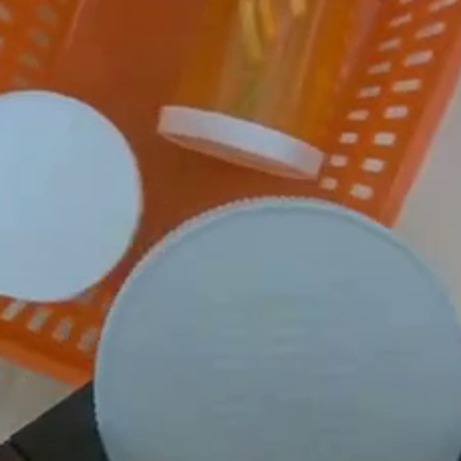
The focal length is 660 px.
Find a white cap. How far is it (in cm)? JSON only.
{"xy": [33, 176], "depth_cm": 13.8}
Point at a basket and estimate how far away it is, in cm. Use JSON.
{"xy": [69, 7], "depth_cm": 19.2}
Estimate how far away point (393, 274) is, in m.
0.077
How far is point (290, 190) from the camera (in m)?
0.204
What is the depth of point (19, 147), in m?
0.137
